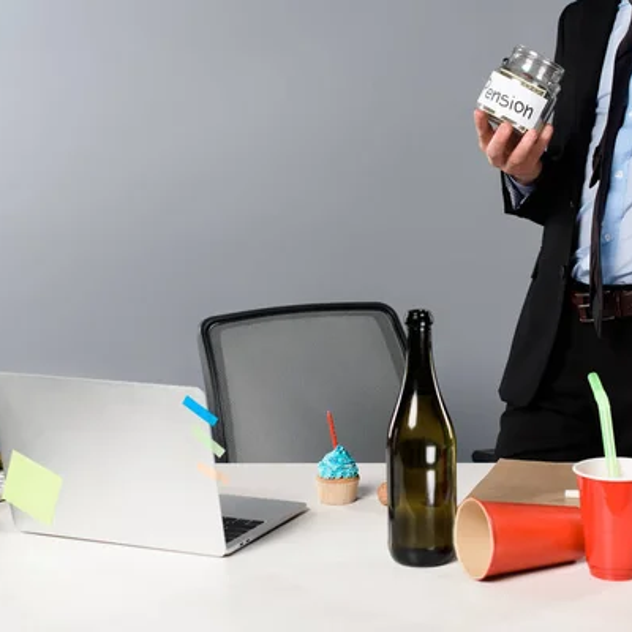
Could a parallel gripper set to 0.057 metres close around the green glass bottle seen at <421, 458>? no
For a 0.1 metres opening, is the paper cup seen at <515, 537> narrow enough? yes
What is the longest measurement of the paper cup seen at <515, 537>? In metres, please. about 0.14 metres
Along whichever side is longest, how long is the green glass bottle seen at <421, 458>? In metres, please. about 0.29 metres
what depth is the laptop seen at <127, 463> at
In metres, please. about 1.70 metres
